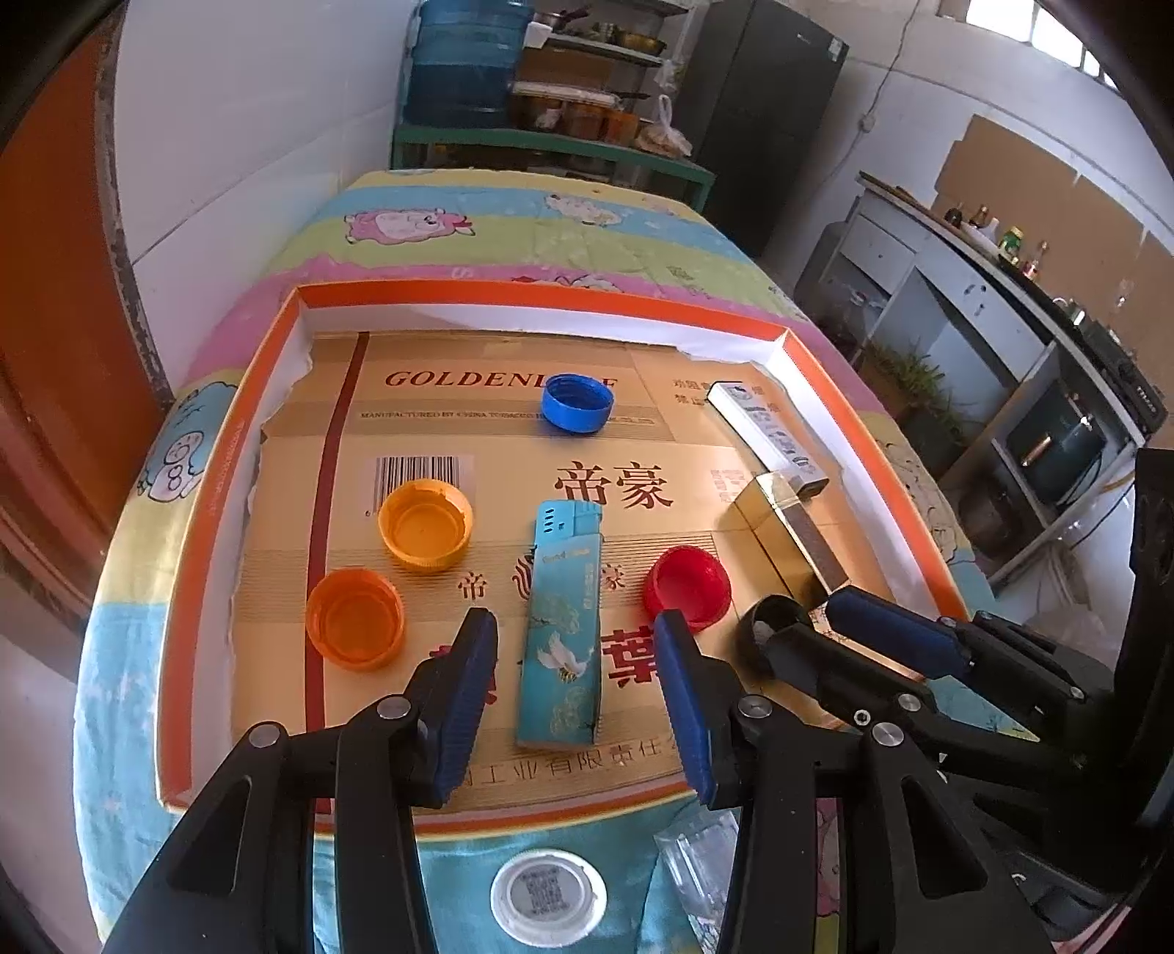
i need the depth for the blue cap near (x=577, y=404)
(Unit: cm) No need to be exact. 20 cm
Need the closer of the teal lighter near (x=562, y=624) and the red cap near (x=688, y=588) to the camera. the teal lighter
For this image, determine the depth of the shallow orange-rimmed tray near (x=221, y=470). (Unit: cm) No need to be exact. 12 cm
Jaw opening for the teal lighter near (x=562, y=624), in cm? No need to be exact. 2 cm
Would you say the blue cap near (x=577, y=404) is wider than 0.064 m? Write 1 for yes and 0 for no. 0
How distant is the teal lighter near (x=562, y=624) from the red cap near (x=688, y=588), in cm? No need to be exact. 5 cm
